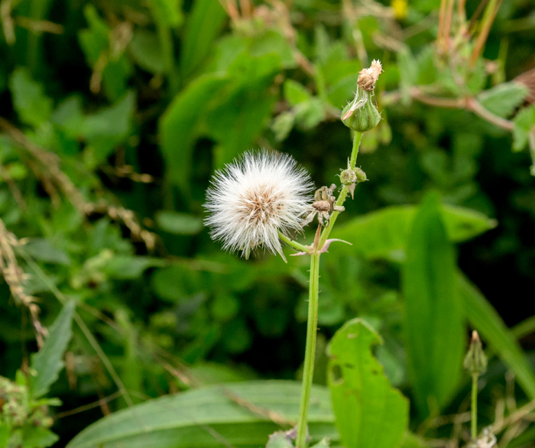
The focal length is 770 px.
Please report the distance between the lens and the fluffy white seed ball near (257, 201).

20.9 centimetres

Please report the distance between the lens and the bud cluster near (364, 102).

19.0 centimetres

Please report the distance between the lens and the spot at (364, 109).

19.0 centimetres

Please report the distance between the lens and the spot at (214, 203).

21.9 centimetres

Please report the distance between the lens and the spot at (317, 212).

19.6 centimetres

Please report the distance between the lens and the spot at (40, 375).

25.7 centimetres

